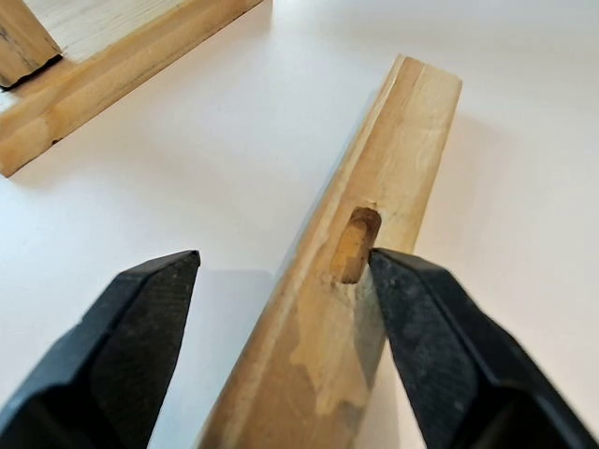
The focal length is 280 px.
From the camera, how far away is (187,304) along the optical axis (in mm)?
96

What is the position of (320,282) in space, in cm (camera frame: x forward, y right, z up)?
(9.4, 0.8, -1.4)

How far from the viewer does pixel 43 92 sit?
15.7 cm

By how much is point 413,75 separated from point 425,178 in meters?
0.070

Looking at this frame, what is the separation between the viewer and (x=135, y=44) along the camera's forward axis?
0.184 m

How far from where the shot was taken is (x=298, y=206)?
144 mm

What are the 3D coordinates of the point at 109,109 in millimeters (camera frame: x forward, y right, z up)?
(190, -124, 87)

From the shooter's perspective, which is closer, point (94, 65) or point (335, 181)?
point (335, 181)

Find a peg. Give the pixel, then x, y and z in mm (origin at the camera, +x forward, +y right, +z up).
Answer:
[356, 244], at (108, 23, -2)

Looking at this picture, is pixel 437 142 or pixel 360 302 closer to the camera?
pixel 360 302

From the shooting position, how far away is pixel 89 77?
0.171 meters

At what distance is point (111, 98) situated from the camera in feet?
0.620

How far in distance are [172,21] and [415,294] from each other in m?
0.239

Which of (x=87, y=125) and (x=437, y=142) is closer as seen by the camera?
(x=437, y=142)

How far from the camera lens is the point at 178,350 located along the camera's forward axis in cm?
8.9

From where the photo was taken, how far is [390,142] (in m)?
0.132

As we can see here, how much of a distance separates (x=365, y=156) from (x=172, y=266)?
0.296 feet

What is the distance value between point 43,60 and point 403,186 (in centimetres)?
21.1
